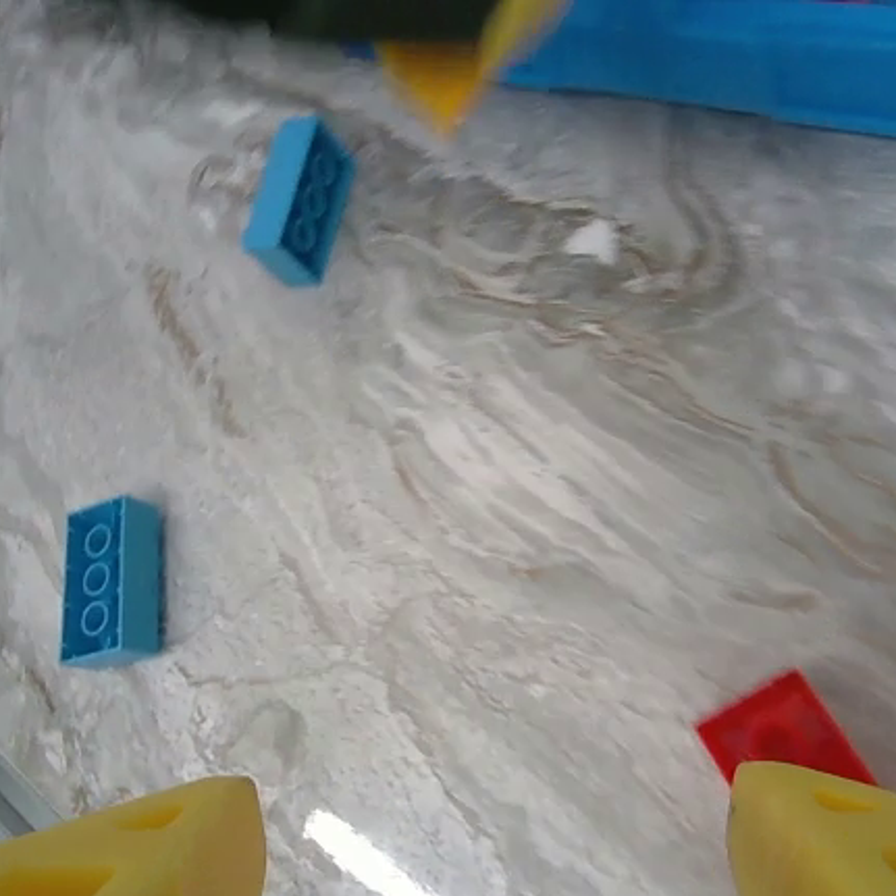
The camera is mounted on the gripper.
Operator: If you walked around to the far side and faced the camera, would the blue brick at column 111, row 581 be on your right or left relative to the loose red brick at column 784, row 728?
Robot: Right.
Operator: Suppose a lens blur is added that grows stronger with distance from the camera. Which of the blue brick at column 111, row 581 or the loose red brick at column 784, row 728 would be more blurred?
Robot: The blue brick.
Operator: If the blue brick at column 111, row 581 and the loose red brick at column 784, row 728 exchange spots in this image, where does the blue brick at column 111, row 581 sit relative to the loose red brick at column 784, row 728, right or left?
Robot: Right.
